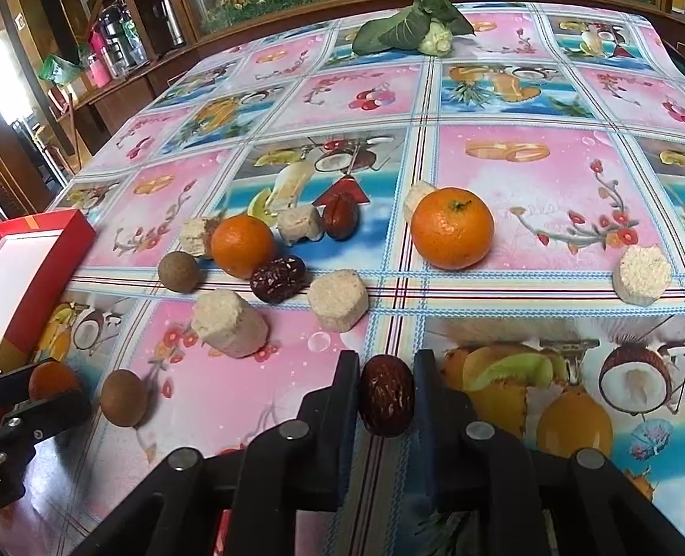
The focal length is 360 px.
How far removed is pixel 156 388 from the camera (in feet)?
0.499

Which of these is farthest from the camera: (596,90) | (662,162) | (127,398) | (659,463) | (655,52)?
(655,52)

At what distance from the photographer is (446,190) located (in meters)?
0.145

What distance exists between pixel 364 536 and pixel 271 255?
0.409 feet

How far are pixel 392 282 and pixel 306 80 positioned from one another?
0.305 meters

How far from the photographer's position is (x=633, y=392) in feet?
0.315

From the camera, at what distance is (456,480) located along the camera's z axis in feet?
0.205

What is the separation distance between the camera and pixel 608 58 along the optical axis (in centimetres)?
27.8

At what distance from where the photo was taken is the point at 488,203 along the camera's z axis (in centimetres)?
17.4

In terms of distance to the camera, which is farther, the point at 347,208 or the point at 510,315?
the point at 347,208

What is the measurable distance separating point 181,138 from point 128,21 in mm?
1559

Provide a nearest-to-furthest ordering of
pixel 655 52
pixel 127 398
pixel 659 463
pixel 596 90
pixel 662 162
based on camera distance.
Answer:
1. pixel 659 463
2. pixel 127 398
3. pixel 662 162
4. pixel 596 90
5. pixel 655 52

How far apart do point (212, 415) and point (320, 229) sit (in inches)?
4.06

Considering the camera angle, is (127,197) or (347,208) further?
(127,197)

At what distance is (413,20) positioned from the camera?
0.314 metres

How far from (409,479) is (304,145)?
22.5 centimetres

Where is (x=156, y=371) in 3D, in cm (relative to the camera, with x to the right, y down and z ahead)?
(-9.3, 4.6, 15.9)

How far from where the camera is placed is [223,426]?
133mm

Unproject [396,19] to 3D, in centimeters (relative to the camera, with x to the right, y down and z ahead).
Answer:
(5.4, -30.1, 34.3)

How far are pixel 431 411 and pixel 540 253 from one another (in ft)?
0.336

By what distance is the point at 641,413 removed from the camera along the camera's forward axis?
0.090m

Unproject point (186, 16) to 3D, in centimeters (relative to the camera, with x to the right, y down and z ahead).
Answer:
(-66.8, -103.9, 109.0)

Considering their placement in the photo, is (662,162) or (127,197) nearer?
(662,162)
